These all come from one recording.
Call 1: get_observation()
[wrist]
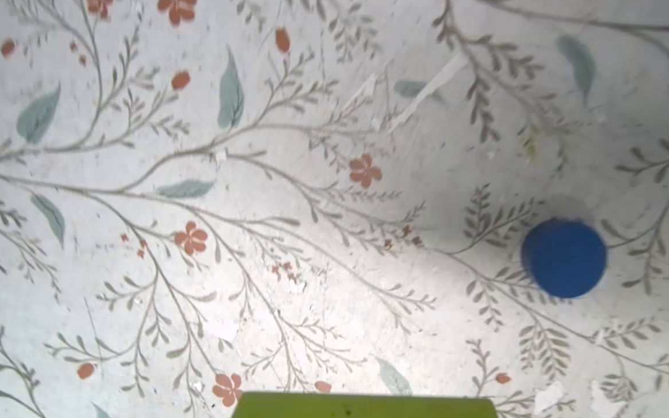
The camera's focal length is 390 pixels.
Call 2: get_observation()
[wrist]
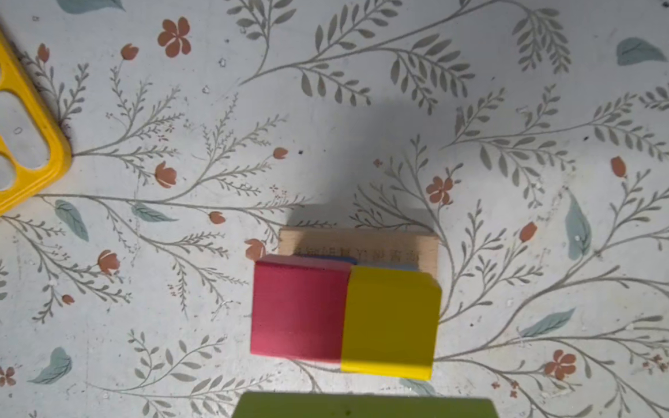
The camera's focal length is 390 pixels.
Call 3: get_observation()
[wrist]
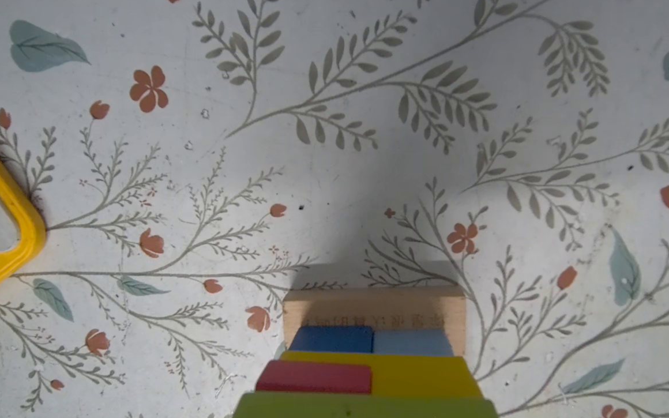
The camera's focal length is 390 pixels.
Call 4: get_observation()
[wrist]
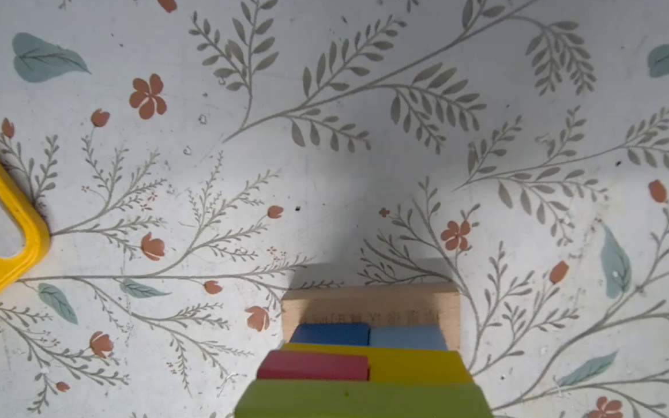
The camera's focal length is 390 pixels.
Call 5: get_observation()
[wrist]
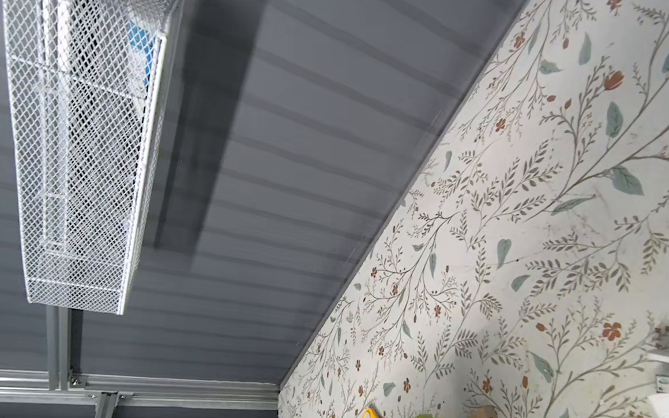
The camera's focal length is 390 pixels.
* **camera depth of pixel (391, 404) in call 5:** 0.513 meters
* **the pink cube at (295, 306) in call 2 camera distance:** 0.122 meters
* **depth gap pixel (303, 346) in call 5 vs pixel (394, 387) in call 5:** 0.404 meters
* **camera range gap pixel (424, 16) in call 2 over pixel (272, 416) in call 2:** 0.102 meters
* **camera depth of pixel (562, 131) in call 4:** 0.157 meters
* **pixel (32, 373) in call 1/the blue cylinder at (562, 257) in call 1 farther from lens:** pixel (32, 373) in call 1
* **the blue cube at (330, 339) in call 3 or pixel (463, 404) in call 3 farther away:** the blue cube at (330, 339) in call 3
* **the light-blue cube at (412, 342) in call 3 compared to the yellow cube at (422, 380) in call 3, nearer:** the yellow cube
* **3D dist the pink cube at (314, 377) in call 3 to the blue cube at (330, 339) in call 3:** 0.041 meters
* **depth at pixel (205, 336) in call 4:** 0.183 meters
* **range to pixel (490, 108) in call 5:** 0.472 meters
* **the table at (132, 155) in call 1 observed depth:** 0.194 meters
